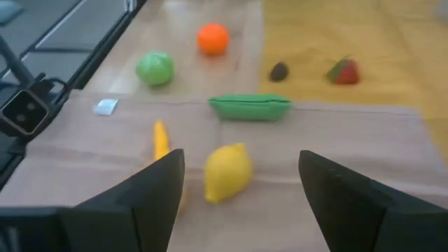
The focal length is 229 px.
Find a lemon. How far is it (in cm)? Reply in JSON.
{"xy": [227, 172], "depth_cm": 20.1}
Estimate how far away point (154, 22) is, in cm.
45.9
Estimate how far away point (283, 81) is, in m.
0.32
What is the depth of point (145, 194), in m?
0.07
